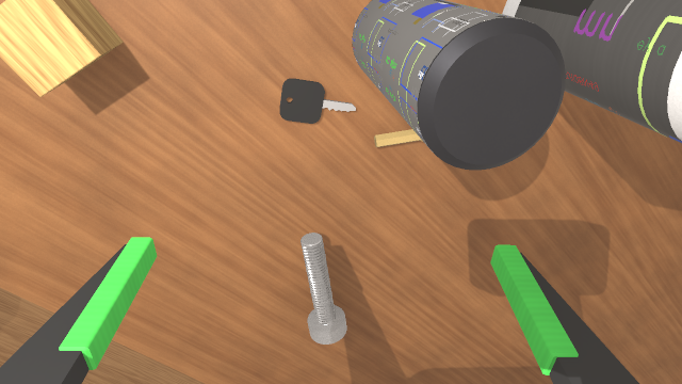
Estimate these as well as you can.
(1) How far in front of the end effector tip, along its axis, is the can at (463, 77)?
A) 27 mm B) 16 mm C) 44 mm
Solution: C) 44 mm
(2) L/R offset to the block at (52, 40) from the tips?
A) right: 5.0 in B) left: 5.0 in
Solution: B) left: 5.0 in
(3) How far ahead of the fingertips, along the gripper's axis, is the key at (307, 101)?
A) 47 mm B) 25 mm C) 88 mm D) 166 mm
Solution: D) 166 mm
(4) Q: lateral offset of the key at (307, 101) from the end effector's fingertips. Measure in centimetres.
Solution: Left: 1.5 cm
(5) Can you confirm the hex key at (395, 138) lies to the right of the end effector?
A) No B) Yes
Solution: B) Yes
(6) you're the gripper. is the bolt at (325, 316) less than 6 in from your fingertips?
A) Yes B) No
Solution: B) No
